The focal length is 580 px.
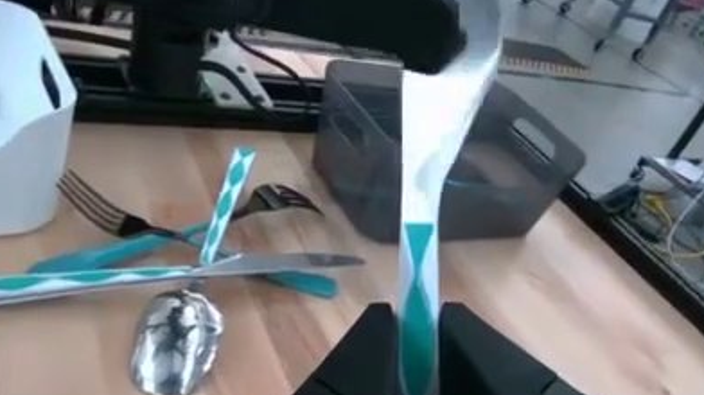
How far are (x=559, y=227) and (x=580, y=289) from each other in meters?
0.091

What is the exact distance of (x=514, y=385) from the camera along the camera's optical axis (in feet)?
0.235

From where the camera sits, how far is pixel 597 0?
4.904m

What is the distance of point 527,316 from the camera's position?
41.6 cm

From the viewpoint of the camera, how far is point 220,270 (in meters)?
0.346

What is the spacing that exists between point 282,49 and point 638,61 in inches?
185.52

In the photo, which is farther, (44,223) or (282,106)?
(282,106)

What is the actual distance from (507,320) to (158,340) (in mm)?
235

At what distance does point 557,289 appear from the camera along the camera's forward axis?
45.7 cm

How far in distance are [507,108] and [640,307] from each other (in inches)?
8.48

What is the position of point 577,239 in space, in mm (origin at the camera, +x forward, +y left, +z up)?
(537, -210, -39)

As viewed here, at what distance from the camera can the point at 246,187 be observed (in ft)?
1.433

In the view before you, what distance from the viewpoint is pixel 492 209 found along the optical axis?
464 mm

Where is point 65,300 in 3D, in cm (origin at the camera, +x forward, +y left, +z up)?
(30.4, 14.9, -5.4)

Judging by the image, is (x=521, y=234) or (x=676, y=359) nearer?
(x=676, y=359)

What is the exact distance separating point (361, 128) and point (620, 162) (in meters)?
3.221

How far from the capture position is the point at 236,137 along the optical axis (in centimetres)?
49.2

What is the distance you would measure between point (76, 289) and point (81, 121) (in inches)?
7.26

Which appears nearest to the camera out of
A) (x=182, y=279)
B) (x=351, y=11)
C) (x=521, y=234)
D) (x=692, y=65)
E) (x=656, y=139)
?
(x=351, y=11)

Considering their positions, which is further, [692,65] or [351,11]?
[692,65]

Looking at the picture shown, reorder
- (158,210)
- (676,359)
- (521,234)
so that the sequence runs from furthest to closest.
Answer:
1. (521,234)
2. (676,359)
3. (158,210)

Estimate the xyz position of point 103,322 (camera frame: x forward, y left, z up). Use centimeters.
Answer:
(29.9, 12.8, -6.4)

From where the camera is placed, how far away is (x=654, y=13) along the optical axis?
4.556 m
